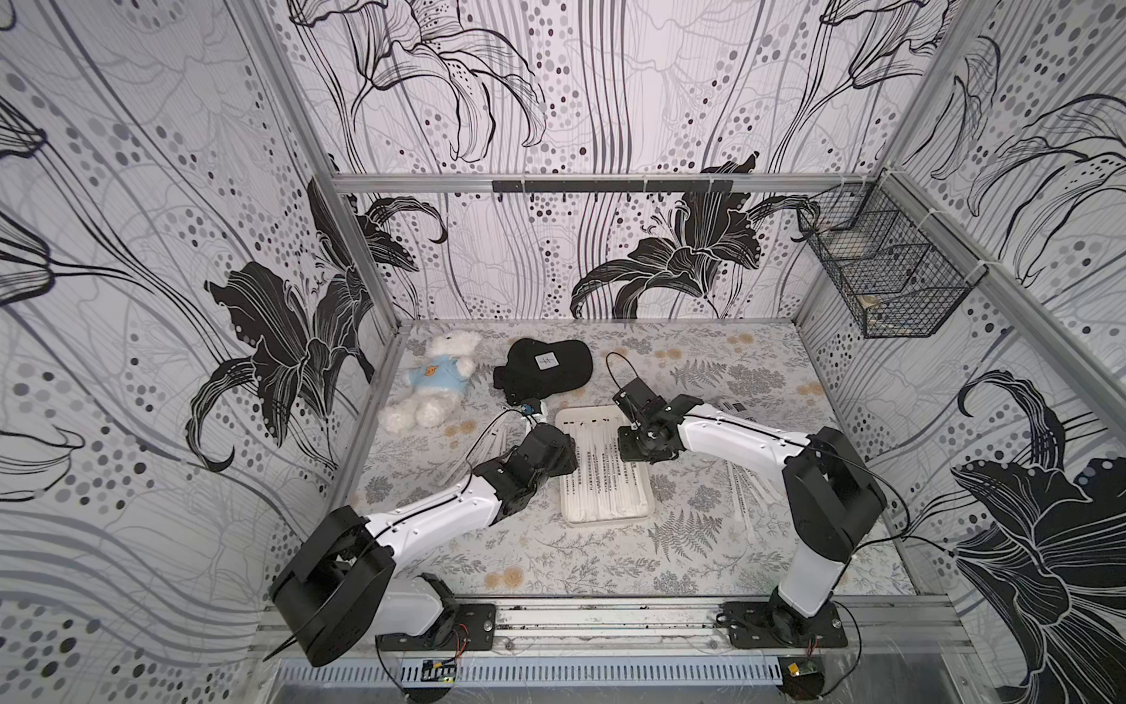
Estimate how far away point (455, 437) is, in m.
1.003
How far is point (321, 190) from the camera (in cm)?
92.5
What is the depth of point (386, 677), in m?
0.711
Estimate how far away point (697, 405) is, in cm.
66.2
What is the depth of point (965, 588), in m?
0.745
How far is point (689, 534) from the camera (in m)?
0.857
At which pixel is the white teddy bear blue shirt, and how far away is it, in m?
(438, 382), 1.018 m
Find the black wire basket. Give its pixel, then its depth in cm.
(895, 261), 90.6 cm
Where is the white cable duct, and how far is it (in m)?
(289, 673), 0.723 m
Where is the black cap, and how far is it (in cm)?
(533, 369), 108.7 cm
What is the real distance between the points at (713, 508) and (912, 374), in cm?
49.0
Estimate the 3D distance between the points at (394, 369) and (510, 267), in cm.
41.4
